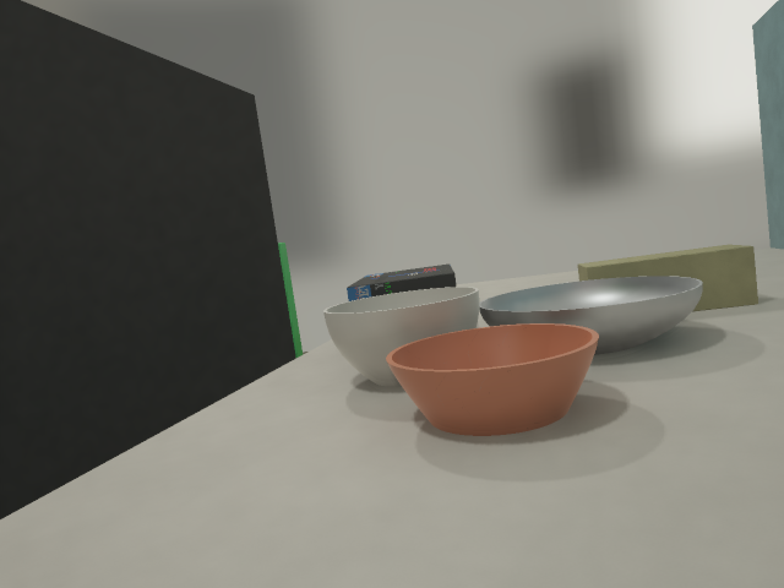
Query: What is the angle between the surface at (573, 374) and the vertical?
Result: About 26 degrees.
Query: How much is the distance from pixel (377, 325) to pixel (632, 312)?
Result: About 7.3 inches.
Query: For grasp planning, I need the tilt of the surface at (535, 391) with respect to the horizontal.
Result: About 63 degrees.
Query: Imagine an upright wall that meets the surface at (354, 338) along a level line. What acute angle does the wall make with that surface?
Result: About 14 degrees.
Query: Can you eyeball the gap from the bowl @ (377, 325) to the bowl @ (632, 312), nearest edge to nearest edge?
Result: About 0.3 inches.
